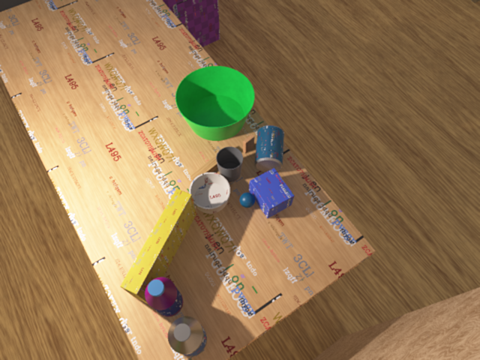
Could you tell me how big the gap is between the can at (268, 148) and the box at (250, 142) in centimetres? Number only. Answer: 0.6
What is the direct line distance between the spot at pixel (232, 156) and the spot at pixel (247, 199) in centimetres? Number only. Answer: 13.3
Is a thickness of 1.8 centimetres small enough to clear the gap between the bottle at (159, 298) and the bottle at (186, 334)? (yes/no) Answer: yes
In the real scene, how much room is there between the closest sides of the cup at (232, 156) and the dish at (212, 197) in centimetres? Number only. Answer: 0.7
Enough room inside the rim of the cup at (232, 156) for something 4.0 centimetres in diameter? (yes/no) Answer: yes
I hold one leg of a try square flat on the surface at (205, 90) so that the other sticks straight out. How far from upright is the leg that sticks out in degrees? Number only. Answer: 75
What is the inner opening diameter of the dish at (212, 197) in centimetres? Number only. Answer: 9.7
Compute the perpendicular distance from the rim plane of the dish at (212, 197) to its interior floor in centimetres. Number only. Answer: 4.2
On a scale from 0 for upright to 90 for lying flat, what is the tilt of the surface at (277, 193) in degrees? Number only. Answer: 90
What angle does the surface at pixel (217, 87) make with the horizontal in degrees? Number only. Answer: 75
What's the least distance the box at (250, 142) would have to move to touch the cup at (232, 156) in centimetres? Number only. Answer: 4.1
